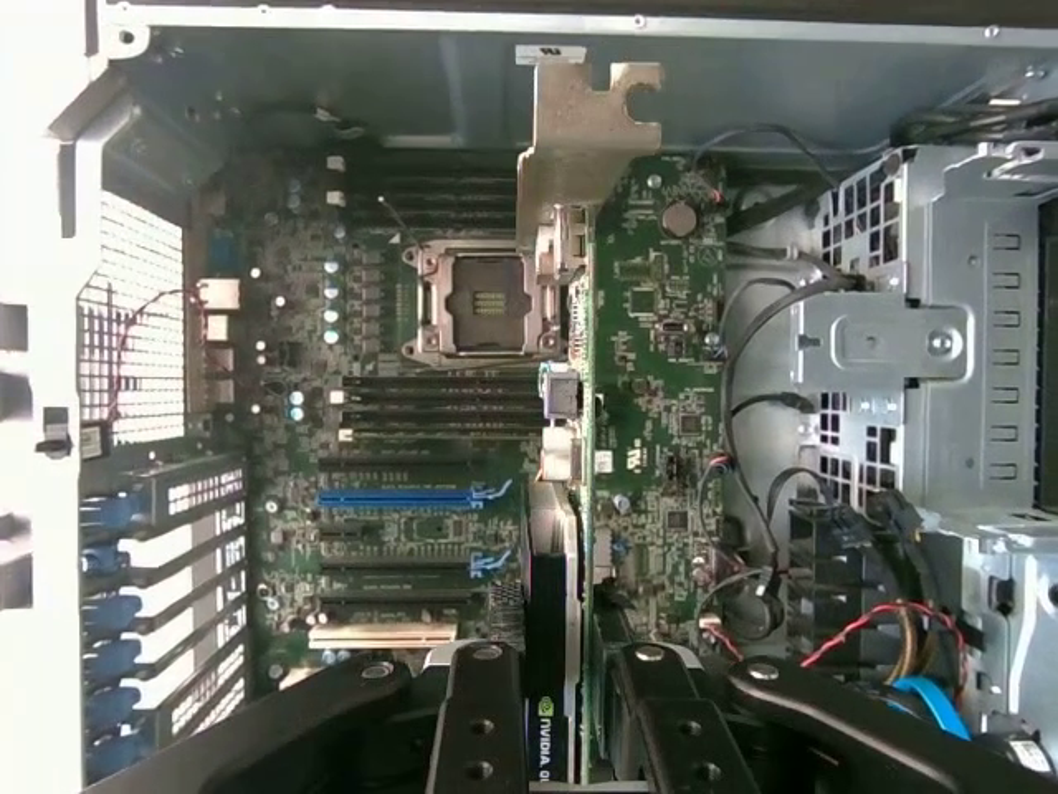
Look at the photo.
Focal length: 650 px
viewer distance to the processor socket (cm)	38.7
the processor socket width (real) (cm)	8.2
